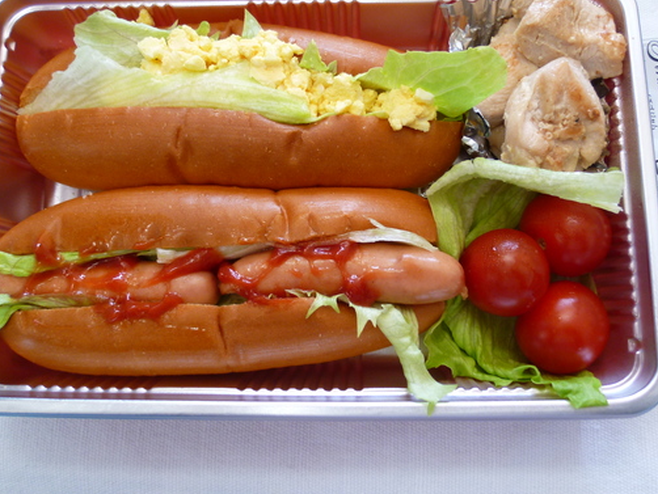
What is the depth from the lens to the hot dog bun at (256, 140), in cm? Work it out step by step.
Edges: (16, 124), (460, 124)
True size across the line of sight ≈ 16.1 cm
Size in the image = 460 - 16 = 444 px
Focal length ≈ 580 px
Depth = focal length * true size / size in the image = 580 * 16.1 / 444 = 21.0 cm
